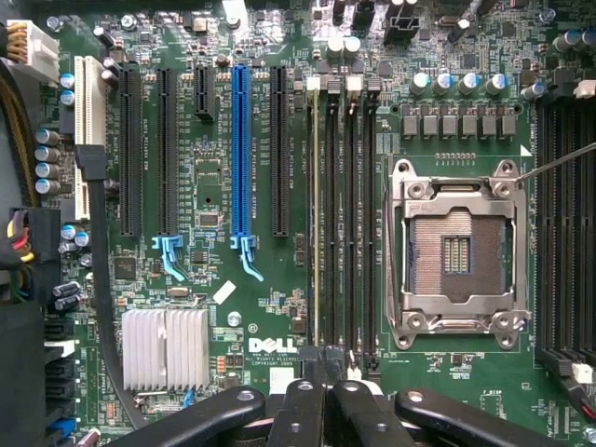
Depth of the motherboard seen at (214, 185) from the viewer? [m] Format: JSON -> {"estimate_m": 0.203}
Give me the direct distance from the motherboard seen at (214, 185) to the ram seen at (315, 223). [m] Format: JSON -> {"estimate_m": 0.061}
distance from camera to the processor socket seen at (454, 252)? [m] Format: JSON -> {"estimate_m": 0.198}
Camera distance of the spot at pixel (40, 318)? [m] Format: JSON -> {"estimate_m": 0.181}
So how far away from us is the spot at pixel (399, 88) in this picture? [m] Format: JSON -> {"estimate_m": 0.199}
